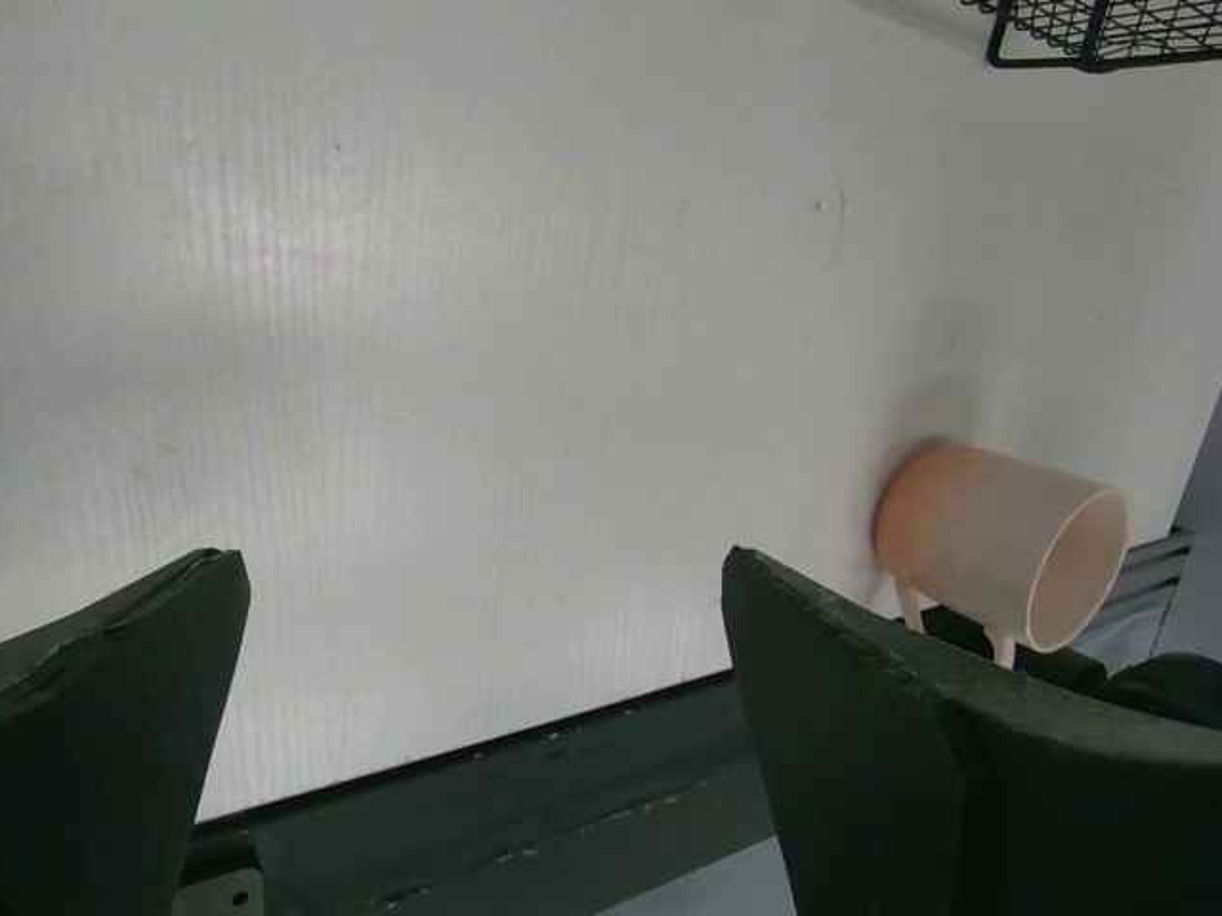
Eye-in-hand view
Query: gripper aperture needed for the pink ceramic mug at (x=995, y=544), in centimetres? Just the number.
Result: 8.5
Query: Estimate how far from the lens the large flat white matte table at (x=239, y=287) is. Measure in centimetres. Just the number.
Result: 24.9
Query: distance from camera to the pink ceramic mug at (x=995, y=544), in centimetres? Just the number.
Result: 39.8
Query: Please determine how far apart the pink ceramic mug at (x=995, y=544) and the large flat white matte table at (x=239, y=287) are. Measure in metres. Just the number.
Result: 0.366
